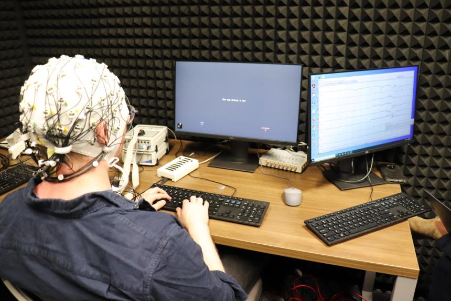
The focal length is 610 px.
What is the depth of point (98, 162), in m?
1.560
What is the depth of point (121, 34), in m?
2.491
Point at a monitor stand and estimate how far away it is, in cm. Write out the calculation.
Position in the image: (352, 174)
Edges: (322, 173), (385, 180)
Apparent span = sqrt((385 - 322)^2 + (180 - 173)^2) = 63 px
Real span: about 22.5 cm
Depth = focal length * real span / apparent span = 610 * 22.5 / 63 = 217.9 cm
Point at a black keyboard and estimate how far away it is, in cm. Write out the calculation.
Position in the image: (365, 218)
Edges: (313, 231), (427, 206)
Apparent span = sqrt((427 - 313)^2 + (231 - 206)^2) = 117 px
Real span: about 36.1 cm
Depth = focal length * real span / apparent span = 610 * 36.1 / 117 = 188.2 cm
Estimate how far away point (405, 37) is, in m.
2.171
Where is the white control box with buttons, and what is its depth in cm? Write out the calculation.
Position in the image: (285, 160)
Edges: (260, 157), (306, 162)
Apparent span = sqrt((306 - 260)^2 + (162 - 157)^2) = 46 px
Real span: about 17.3 cm
Depth = focal length * real span / apparent span = 610 * 17.3 / 46 = 229.4 cm
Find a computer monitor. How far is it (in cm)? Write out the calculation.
Position in the image: (238, 106)
Edges: (175, 99), (299, 111)
Apparent span = sqrt((299 - 175)^2 + (111 - 99)^2) = 125 px
Real span: about 45.9 cm
Depth = focal length * real span / apparent span = 610 * 45.9 / 125 = 224.0 cm
